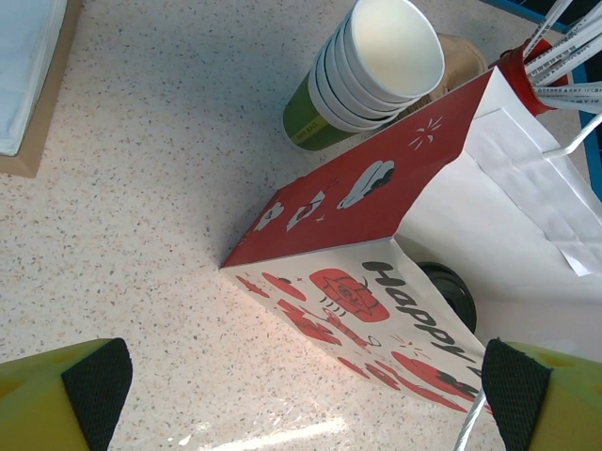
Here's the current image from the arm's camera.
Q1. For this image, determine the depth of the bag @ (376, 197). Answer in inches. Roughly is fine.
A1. Looks like 7 inches.

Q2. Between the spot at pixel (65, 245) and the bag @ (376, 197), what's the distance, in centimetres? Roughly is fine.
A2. Close to 28 centimetres.

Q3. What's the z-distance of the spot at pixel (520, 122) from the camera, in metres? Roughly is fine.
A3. About 0.19 metres from the camera.

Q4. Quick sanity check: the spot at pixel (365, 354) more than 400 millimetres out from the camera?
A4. no

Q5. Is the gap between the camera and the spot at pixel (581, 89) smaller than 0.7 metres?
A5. yes

